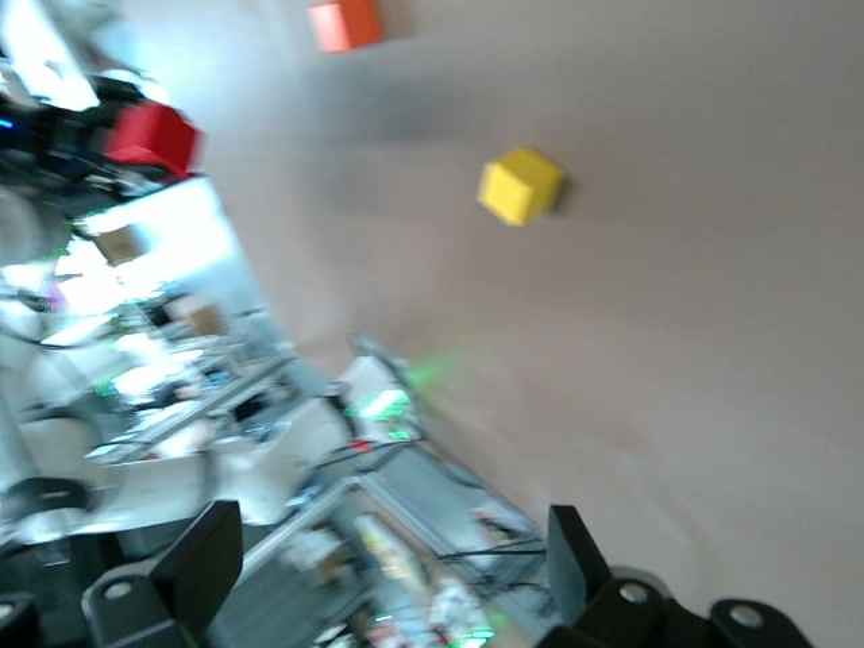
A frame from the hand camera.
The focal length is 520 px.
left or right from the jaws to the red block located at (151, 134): Left.
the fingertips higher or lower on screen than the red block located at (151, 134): Lower.
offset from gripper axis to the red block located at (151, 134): Left: 22.9 cm, up: 19.0 cm.
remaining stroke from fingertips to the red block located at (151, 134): 30.5 cm.
